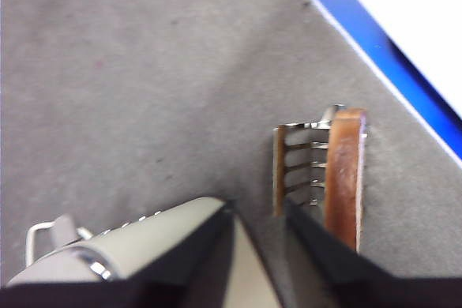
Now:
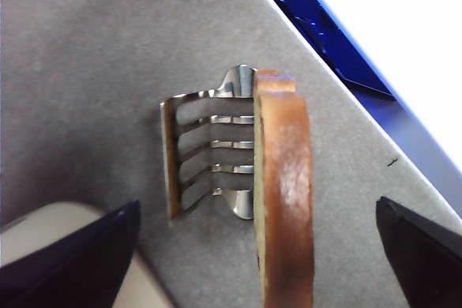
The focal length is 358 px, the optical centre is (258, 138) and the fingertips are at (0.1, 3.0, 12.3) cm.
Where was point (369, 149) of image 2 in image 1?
[445, 177]
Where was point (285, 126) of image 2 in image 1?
[343, 139]
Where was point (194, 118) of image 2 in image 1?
[299, 142]
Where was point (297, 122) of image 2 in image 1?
[351, 136]
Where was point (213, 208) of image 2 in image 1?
[310, 215]
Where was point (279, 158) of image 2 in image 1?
[336, 158]
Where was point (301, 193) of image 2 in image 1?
[348, 180]
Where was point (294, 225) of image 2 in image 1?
[342, 200]
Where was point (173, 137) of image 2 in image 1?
[281, 154]
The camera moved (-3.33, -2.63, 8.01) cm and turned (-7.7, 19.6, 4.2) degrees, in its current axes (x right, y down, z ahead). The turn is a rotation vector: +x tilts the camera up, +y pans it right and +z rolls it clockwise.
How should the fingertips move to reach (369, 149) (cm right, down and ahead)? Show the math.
In image 1: (445, 177)
Lens distortion: small
Without the rotation = (445, 177) rotated by (7.7, -19.6, -4.2) degrees = (308, 119)
Parallax in x = 308 - 369 = -61 px
Pixels from centre = 308 - 258 = 50 px
Depth = (focal length * move right - pixels from centre * move ahead) / parallax = (358 * (-3.33) - 50 * 8.01) / (-61) = (-1192.14 - 400.5) / (-61) = -1592.64 / (-61) = 26.1 cm
Right of the camera = (x - centre x) * depth / focal length = (369 - 258) * 26.1 / 358 = 8.1 cm
Down from the camera = (y - centre y) * depth / focal length = (149 - 138) * 26.1 / 358 = 0.8 cm
Offset = (right, down, depth) - fingertips = (8.1, 0.8, 26.1) - (0.1, 3.0, 12.3) = (8.0, -2.2, 13.8) cm
Would closing now pinch that exact spot? no
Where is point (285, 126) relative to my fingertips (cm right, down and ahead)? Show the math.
In image 1: (343, 139)
Lens distortion: small
Without the rotation = (343, 139) rotated by (7.7, -19.6, -4.2) degrees = (217, 89)
Parallax in x = 217 - 285 = -68 px
Pixels from centre = 217 - 258 = -41 px
Depth = (focal length * move right - pixels from centre * move ahead) / parallax = (358 * (-3.33) - (-41) * 8.01) / (-68) = (-1192.14 - (-328.41)) / (-68) = -863.73 / (-68) = 12.7 cm
Right of the camera = (x - centre x) * depth / focal length = (285 - 258) * 12.7 / 358 = 1.0 cm
Down from the camera = (y - centre y) * depth / focal length = (126 - 138) * 12.7 / 358 = -0.4 cm
Offset = (right, down, depth) - fingertips = (1.0, -0.4, 12.7) - (0.1, 3.0, 12.3) = (0.9, -3.4, 0.4) cm
Would closing now pinch that exact spot? no
